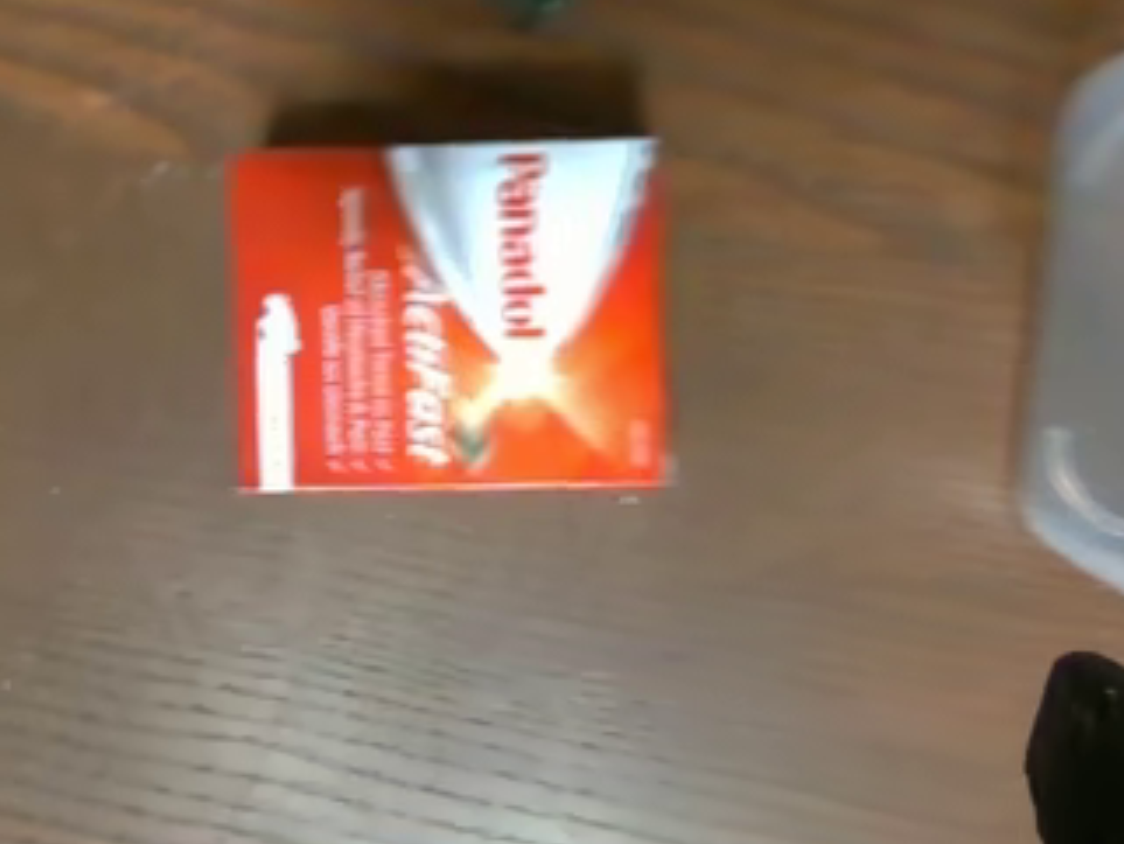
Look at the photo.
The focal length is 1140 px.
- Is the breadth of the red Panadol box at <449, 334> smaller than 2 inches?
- no
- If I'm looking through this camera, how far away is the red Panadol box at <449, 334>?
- In this image, the depth of the red Panadol box at <449, 334> is roughly 22.9 centimeters.
